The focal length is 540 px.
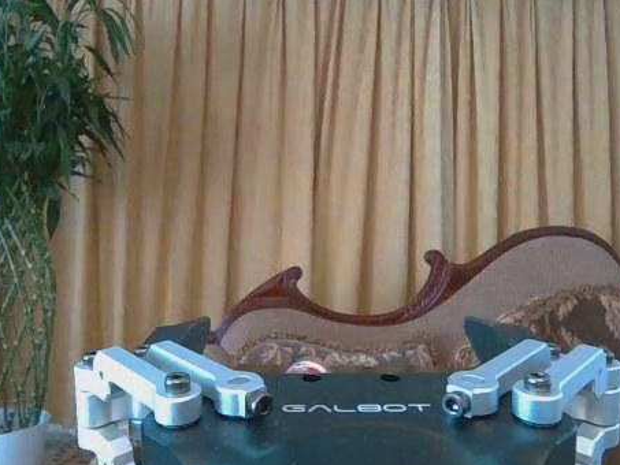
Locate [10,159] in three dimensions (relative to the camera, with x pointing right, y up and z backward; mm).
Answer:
(-1050, 257, -1871)

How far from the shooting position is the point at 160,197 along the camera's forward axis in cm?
263.5

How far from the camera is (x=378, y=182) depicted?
2.694 meters

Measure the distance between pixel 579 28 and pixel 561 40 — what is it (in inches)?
4.64

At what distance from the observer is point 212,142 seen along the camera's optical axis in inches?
104.21

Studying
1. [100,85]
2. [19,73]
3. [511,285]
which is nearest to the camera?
[19,73]

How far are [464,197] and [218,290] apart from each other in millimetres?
1313

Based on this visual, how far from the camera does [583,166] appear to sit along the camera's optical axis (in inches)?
107.69

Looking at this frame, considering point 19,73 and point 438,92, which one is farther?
point 438,92

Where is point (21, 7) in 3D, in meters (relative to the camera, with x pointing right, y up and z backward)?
(-1.086, 0.847, -1.972)

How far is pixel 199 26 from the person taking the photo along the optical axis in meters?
2.637

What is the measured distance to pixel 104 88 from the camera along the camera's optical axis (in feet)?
8.519

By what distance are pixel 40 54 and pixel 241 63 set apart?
1.032 m

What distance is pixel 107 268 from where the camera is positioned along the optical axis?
8.558 ft

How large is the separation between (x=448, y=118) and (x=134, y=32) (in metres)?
1.618

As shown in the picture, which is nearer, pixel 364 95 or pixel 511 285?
pixel 511 285

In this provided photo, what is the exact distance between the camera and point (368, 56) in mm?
2655

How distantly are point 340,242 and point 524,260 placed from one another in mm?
891

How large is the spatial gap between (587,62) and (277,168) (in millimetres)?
1708

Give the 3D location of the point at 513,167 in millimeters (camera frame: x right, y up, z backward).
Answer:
(1045, 334, -2739)

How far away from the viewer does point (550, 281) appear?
2.081 m

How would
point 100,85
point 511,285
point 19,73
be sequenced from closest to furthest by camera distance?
1. point 19,73
2. point 511,285
3. point 100,85

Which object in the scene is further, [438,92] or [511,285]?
[438,92]
